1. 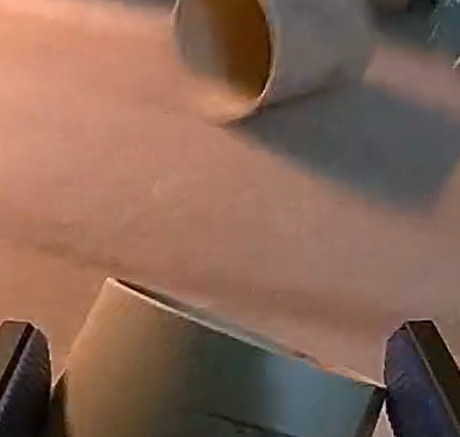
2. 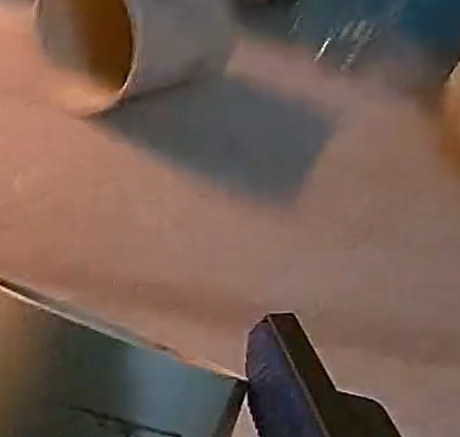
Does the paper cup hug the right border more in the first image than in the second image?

yes

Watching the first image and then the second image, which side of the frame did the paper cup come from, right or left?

right

